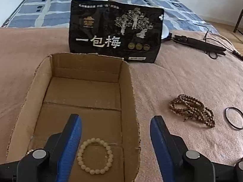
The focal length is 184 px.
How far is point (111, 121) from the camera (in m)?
0.327
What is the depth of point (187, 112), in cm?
36.2
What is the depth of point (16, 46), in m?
0.471
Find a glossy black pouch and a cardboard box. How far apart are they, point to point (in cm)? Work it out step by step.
Glossy black pouch: pixel (115, 36), depth ≈ 45.3 cm
Cardboard box: pixel (131, 93), depth ≈ 31.3 cm
Difference across the image ≈ 13.1 cm
Depth difference = 45.3 - 31.3 = 14.0 cm
Distance = √(difference across the image² + depth difference²) = √(13.1² + 14.0²) = 19.2 cm
